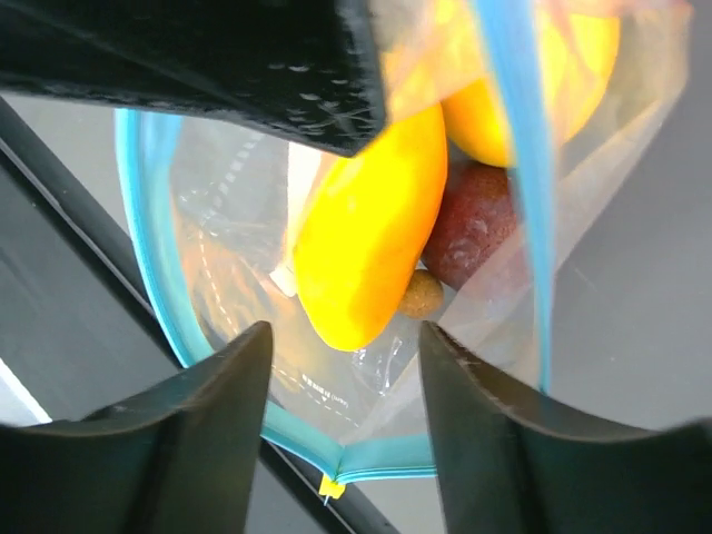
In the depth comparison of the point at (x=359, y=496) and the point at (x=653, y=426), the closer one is the point at (x=653, y=426).
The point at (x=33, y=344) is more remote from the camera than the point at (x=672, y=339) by 11.1 cm.
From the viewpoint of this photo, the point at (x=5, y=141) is 31.0 cm away.
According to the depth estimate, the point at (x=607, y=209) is 21.0 cm from the camera.
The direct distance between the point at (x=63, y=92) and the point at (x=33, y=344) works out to 34.2 cm.
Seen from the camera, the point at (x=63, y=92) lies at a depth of 5.8 cm.
